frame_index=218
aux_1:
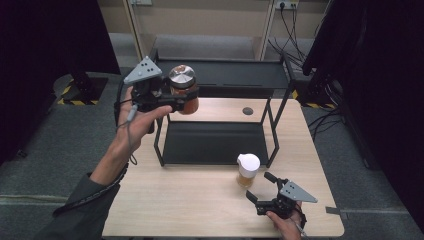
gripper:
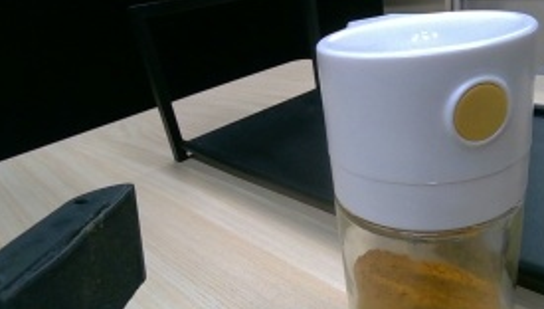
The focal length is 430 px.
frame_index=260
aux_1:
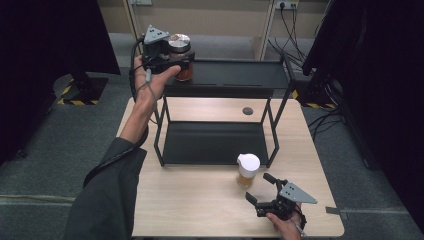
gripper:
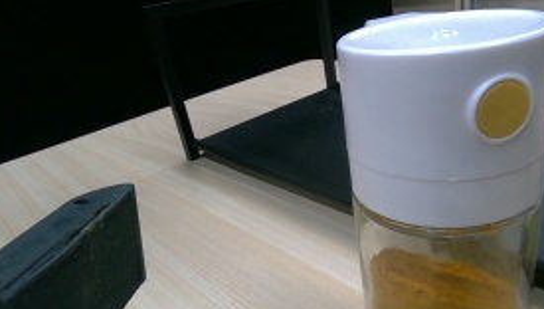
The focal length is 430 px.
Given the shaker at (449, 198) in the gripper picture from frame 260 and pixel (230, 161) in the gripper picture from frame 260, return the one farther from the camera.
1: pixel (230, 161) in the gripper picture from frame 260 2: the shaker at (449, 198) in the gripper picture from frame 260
1
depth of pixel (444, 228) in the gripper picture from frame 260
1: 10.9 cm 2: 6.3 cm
1
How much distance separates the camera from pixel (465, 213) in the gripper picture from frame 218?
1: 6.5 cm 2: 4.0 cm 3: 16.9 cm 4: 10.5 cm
4
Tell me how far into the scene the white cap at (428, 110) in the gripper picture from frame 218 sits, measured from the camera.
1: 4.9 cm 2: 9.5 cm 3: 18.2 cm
2
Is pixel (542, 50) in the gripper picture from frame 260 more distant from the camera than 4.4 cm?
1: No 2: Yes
2
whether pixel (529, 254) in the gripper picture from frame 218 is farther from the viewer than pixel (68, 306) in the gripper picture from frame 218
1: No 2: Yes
2
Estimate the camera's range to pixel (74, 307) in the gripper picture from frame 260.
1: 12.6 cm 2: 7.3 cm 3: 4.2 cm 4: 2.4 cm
2
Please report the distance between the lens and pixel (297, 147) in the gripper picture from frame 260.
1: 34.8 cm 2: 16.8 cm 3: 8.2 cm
1
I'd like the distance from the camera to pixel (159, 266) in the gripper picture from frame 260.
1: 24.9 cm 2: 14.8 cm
1
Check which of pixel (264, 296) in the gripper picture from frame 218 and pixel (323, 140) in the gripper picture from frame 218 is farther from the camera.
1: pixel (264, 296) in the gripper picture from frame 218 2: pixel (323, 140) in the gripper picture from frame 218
2
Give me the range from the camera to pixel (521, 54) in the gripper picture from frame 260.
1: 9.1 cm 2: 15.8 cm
1
